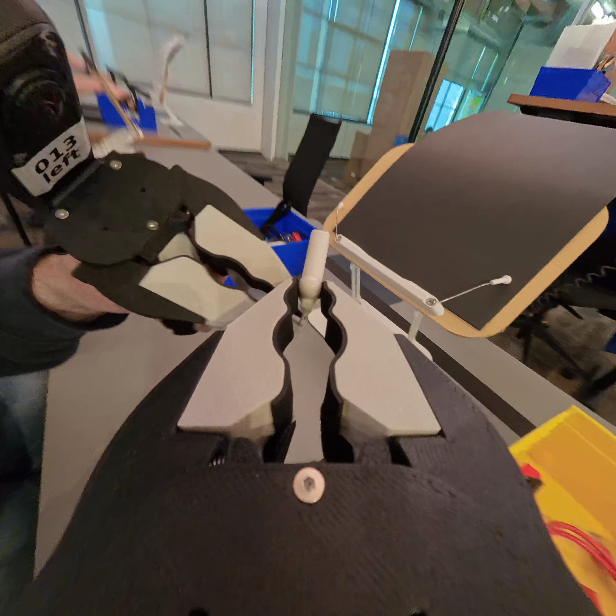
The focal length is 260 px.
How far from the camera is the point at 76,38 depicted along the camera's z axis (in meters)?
3.25

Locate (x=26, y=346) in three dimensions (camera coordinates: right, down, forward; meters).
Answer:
(-0.232, 0.032, 0.213)

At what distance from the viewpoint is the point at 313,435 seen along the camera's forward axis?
1.165 ft

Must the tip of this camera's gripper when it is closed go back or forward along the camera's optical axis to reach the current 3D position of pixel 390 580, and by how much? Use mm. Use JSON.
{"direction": "back", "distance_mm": 114}

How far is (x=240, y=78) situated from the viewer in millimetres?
4340

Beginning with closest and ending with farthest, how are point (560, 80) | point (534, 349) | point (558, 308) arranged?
1. point (560, 80)
2. point (534, 349)
3. point (558, 308)

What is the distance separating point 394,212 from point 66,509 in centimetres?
55.1

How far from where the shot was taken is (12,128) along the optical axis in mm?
90

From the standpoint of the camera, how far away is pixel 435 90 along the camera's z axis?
10.357 feet

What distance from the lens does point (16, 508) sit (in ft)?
0.93

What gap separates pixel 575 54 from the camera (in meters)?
1.07

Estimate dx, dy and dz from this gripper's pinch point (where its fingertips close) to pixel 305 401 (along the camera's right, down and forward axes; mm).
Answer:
(-4, 157, 241)

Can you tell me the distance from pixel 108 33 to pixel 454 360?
5486 mm

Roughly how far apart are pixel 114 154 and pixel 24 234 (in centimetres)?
222.9

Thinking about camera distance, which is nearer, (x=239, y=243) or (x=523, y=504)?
(x=523, y=504)

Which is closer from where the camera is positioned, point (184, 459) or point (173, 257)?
point (184, 459)

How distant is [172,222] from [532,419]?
0.58 metres

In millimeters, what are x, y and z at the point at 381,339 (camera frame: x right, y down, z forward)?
(26, 11, 92)

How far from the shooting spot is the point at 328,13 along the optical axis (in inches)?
164.98

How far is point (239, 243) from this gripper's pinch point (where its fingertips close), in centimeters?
5.0

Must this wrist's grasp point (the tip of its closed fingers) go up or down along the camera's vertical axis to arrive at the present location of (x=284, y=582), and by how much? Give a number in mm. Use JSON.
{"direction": "down", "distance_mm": 56}

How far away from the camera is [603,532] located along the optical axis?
316 mm

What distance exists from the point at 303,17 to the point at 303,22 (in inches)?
1.88

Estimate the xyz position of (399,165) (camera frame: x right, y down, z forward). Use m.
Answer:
(0.162, -0.253, 0.457)

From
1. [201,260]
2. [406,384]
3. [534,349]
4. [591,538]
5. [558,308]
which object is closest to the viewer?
[406,384]

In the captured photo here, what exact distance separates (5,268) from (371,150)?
4374 millimetres

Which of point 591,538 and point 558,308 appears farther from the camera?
point 558,308
